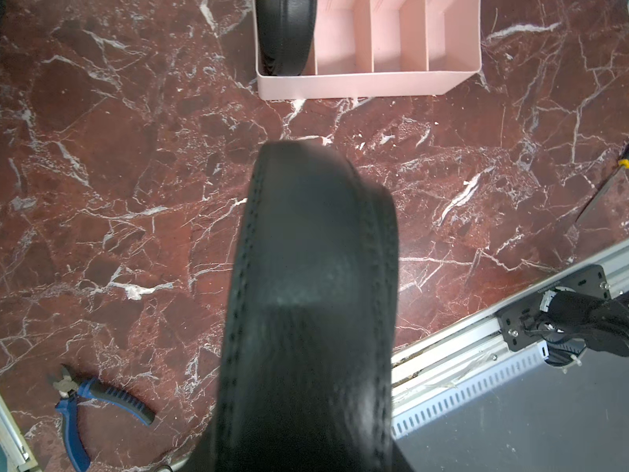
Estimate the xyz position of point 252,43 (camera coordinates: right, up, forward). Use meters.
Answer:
(-0.089, 0.256, 0.369)

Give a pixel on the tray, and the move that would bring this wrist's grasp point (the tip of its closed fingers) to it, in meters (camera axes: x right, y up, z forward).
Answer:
[367,85], offset (0.077, 0.240, 0.266)

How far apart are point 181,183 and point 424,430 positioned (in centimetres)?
54.0

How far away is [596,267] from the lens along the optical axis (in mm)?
489

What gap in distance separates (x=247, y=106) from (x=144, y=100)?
0.457 ft

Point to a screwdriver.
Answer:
[628, 160]

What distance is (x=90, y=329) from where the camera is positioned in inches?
14.00

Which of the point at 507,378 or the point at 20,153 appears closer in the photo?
the point at 20,153

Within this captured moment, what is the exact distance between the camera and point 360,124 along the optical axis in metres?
0.406

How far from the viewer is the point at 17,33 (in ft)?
1.030

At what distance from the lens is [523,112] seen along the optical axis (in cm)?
45.4

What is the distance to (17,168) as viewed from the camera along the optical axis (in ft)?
1.064

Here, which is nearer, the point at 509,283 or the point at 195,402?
the point at 195,402

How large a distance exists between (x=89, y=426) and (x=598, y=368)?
854 mm

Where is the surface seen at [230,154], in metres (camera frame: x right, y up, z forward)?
(-0.123, 0.110, 0.374)

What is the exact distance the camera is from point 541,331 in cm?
46.2

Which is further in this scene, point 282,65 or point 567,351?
point 567,351

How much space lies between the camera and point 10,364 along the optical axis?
0.339 meters

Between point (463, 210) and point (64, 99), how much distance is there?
602mm
